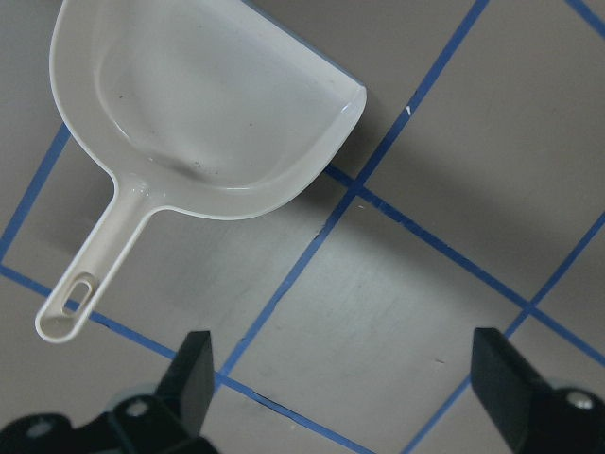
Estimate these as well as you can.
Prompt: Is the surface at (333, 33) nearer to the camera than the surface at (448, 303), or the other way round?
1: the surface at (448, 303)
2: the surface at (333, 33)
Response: 2

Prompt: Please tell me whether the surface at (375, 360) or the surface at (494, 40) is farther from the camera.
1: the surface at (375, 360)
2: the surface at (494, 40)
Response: 1

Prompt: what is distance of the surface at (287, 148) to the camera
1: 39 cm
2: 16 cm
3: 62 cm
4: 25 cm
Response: 1

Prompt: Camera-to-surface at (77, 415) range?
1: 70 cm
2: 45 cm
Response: 2

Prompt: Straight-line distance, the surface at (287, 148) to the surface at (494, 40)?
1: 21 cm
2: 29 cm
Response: 1

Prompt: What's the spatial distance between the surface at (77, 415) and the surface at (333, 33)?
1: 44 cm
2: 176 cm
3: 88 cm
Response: 1

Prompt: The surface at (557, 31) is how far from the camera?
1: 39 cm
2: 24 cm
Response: 1

